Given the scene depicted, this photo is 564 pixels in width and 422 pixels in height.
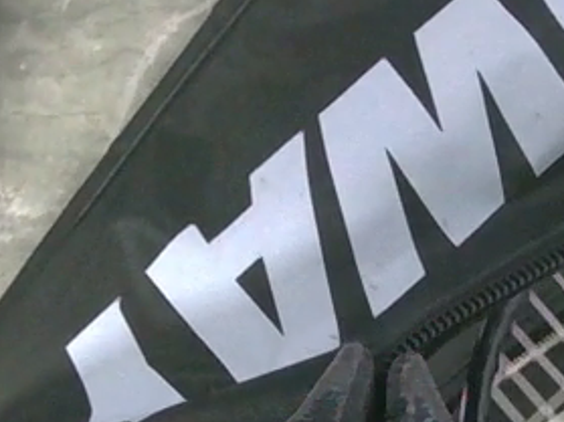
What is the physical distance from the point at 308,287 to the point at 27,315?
0.086 m

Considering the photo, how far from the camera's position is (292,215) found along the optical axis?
26.0cm

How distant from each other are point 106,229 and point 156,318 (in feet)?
0.099

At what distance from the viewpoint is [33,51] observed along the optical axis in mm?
262

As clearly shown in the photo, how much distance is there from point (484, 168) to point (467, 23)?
0.136 feet

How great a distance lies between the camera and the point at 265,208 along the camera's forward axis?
261mm

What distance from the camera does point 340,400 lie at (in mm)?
112

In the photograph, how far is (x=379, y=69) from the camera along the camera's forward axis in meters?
0.251

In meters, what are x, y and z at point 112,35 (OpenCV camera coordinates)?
(-0.046, -0.049, 0.260)

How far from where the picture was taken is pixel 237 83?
0.842ft

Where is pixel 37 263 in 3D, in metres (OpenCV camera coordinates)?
(-0.072, 0.016, 0.276)

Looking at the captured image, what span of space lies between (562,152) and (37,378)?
17.2cm

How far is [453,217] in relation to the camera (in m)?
0.251

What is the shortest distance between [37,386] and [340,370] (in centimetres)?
17.4

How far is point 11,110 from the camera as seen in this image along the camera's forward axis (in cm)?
26.7

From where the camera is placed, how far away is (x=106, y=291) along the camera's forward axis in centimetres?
27.0

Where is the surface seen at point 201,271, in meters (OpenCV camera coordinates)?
(-0.023, 0.018, 0.265)
